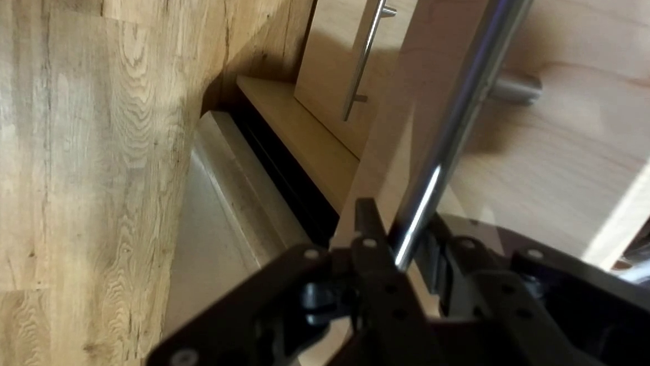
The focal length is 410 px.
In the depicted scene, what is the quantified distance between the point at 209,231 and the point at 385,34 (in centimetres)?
41.8

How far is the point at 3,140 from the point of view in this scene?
726 mm

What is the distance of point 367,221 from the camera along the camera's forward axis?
147 millimetres

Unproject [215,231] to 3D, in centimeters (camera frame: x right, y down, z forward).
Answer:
(-17.5, 7.7, 64.6)

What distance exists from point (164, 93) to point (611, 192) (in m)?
0.807

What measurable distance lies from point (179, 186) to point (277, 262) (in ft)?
2.849

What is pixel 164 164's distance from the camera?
2.892ft

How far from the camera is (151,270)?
39.51 inches

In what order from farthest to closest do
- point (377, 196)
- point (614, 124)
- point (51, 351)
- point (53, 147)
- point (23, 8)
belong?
point (51, 351) → point (53, 147) → point (23, 8) → point (377, 196) → point (614, 124)

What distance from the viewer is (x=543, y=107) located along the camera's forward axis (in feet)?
0.524

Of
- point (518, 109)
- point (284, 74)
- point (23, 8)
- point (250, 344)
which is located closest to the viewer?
point (250, 344)

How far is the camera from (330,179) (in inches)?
21.13

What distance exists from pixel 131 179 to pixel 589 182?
880 millimetres

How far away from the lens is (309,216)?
0.545m

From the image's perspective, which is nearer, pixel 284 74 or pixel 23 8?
pixel 23 8

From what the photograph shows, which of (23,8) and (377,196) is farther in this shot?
(23,8)

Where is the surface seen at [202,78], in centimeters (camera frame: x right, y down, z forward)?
(-25.0, -21.4, 82.7)

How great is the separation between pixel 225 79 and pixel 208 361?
2.719ft

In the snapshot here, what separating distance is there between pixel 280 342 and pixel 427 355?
4.3cm

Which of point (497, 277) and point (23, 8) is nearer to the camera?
point (497, 277)

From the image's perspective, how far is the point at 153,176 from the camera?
0.883 metres

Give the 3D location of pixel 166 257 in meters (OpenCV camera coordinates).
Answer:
(-0.392, 0.184, 1.005)

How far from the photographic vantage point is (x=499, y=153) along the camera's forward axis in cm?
17.2
